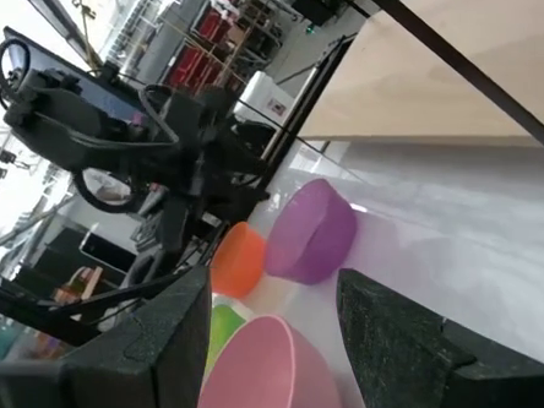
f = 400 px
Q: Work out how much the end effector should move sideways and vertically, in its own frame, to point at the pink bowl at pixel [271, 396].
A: right 0.7 inches; down 8.8 inches
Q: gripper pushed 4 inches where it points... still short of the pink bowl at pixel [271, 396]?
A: yes
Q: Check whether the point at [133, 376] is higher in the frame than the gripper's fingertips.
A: no
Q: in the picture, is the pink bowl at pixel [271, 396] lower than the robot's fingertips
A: yes
